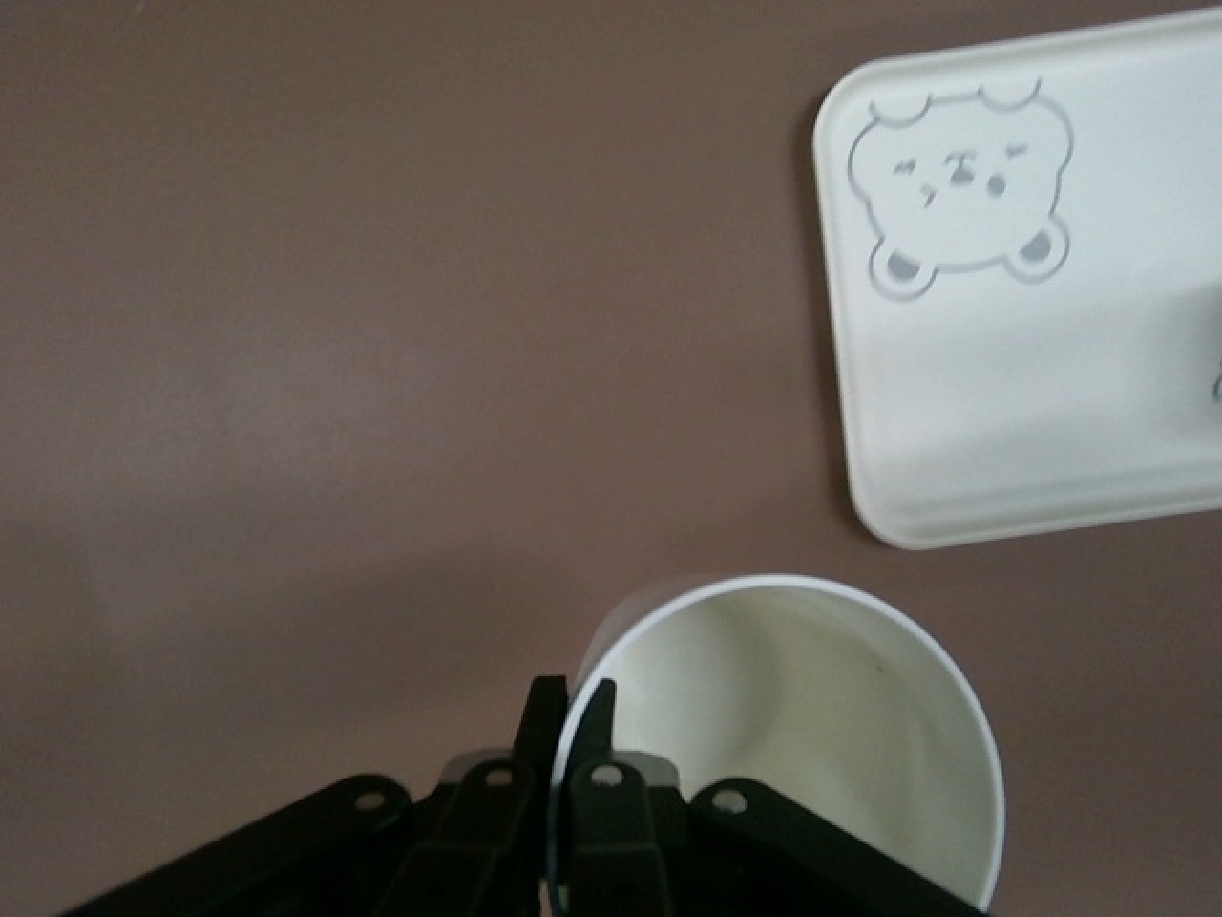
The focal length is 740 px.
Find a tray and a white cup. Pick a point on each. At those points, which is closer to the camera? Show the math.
Tray: at (1020, 191), depth: about 34.0 cm
White cup: at (791, 682), depth: about 19.4 cm
Compare the depths: 19.4 < 34.0
Closer: white cup
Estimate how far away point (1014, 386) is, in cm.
34.9
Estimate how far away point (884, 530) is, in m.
0.35
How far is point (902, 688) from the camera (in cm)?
16.6
